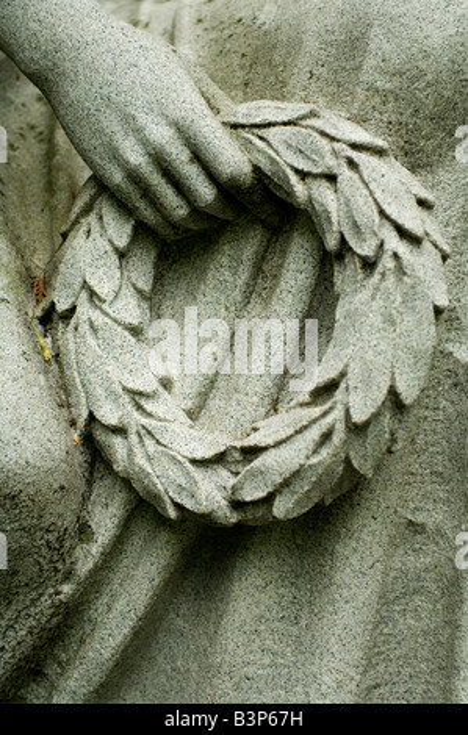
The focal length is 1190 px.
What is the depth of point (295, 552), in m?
0.838
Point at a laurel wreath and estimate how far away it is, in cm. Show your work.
Pixel: (349, 365)
Opposite edges: (118, 471), (415, 180)
Size in the image = √((415 − 118)² + (471 − 180)²) = 416 px
True size ≈ 28.0 cm
Distance from the camera = focal length × true size ÷ size in the image = 1190 × 28.0 ÷ 416 = 80.1 cm
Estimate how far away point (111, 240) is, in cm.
85.2
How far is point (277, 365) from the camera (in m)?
0.845
